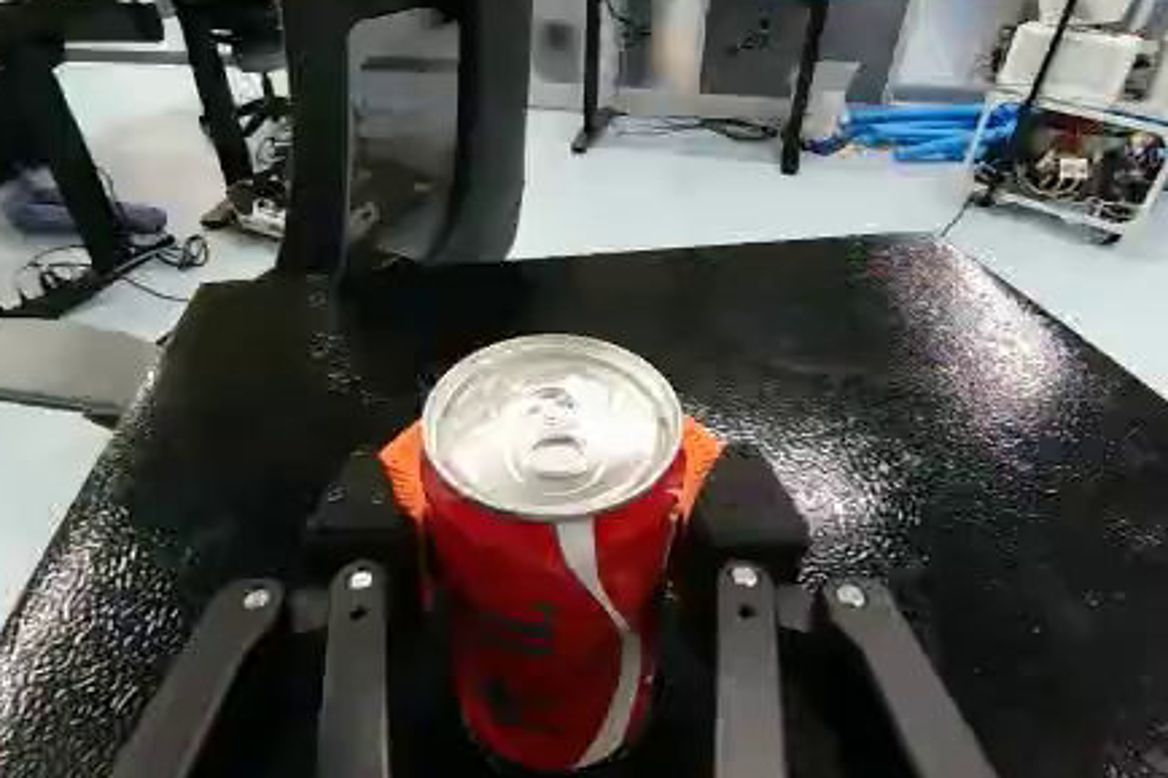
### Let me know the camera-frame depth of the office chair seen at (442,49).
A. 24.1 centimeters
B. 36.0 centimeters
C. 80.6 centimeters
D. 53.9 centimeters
D

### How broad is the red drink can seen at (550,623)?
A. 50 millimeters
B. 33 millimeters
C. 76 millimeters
A

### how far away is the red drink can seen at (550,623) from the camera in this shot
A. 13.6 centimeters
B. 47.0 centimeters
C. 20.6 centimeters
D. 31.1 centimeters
A

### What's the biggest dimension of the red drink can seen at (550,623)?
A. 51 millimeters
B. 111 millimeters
B

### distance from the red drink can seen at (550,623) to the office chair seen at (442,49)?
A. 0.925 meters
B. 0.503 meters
B

